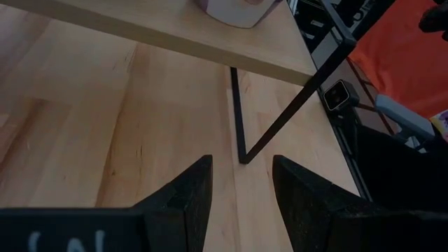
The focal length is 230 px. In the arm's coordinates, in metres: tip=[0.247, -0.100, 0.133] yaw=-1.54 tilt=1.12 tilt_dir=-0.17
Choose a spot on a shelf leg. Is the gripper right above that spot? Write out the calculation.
Shelf leg: at (238, 114)
Spot straight below the gripper: (179, 245)
Error right in the image ≈ 0.059 m
Error up in the image ≈ 0.176 m
Image right, in the arm's axes = (cos(yaw), sin(yaw)) = (cos(-1.54), sin(-1.54)) = (0.031, -1.000)
Image up, in the arm's axes = (-sin(yaw), cos(yaw)) = (1.000, 0.031)
Move = error right × image right + error up × image up = 0.059 × (0.031, -1.000) + 0.176 × (1.000, 0.031) = (0.178, -0.054) m
Goal = tip + move = (0.247, -0.100) + (0.178, -0.054) = (0.425, -0.154) m
Distance to move = √(0.178² + (-0.054)²) = 0.186 m
Lined up (within 0.02 m)? 0.186 ≥ 0.02, so no
